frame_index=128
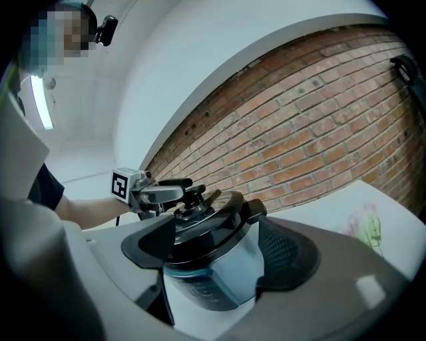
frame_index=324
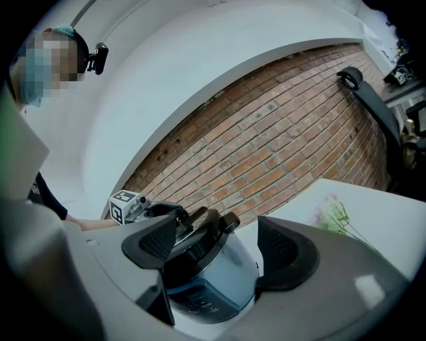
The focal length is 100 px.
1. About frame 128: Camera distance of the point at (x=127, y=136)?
Around 104.2 cm.
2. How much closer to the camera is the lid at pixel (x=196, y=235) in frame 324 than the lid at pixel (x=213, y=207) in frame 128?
4.6 cm.
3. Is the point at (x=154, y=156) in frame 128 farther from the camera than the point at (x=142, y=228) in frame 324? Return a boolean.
True
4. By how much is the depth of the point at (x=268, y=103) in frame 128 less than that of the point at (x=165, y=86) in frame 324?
8.4 cm.
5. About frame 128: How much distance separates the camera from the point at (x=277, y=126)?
Around 36.7 cm.
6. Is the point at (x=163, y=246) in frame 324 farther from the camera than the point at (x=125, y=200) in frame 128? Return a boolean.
False
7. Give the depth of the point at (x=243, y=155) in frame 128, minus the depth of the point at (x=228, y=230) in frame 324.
28.5 cm.
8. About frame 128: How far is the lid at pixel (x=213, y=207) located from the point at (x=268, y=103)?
Around 46.6 cm.
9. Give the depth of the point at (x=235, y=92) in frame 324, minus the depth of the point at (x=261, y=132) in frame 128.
7.8 cm.
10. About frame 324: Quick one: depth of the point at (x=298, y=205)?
Around 35.2 cm.
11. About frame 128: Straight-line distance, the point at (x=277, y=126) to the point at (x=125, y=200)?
Around 56.5 cm.
